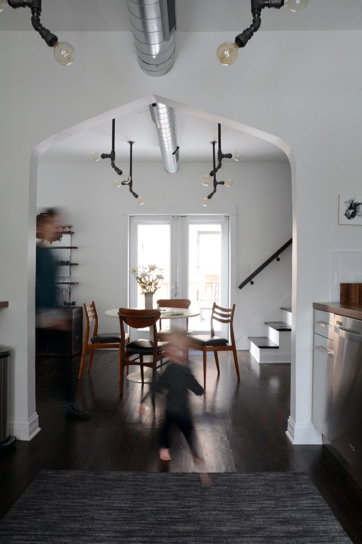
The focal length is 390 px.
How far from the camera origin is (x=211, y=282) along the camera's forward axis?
7074mm

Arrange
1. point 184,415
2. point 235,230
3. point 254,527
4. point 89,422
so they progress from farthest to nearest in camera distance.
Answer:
point 235,230, point 89,422, point 184,415, point 254,527

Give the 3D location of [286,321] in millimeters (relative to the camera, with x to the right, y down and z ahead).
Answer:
(1732, 805, 6410)

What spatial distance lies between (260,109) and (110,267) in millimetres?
4371

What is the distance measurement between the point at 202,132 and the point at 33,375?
382 cm

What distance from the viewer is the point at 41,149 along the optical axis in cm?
329

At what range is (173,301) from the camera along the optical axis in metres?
5.74

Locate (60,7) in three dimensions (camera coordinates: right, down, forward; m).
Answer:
(-0.90, -1.98, 2.93)

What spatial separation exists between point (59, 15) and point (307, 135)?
2152 millimetres

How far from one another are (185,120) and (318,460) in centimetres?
404

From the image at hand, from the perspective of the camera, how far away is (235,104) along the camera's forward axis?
3182 mm

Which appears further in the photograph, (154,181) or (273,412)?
(154,181)

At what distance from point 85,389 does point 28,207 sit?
224cm

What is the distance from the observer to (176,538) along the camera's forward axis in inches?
73.5

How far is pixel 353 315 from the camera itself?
7.86 ft

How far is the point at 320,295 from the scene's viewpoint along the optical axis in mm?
3145

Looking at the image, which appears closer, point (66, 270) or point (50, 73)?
point (50, 73)

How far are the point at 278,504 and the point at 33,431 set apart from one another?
1.99m

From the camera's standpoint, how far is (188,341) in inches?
181

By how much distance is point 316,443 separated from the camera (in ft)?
10.00

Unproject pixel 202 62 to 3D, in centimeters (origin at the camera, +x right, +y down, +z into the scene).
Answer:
(18, -170, 318)

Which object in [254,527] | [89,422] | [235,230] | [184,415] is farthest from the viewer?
[235,230]

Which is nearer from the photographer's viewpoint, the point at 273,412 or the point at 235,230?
the point at 273,412
